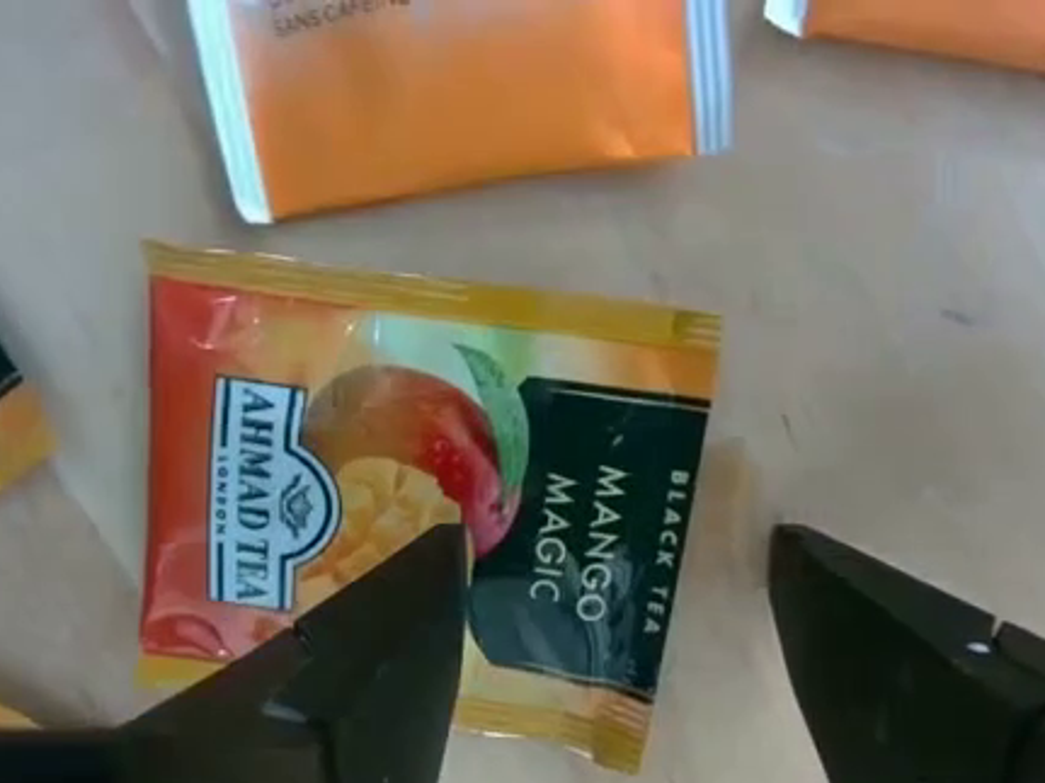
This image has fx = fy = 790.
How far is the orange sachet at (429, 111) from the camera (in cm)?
10.0
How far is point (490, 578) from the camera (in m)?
0.11
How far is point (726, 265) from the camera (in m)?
0.10
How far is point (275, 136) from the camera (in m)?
0.10
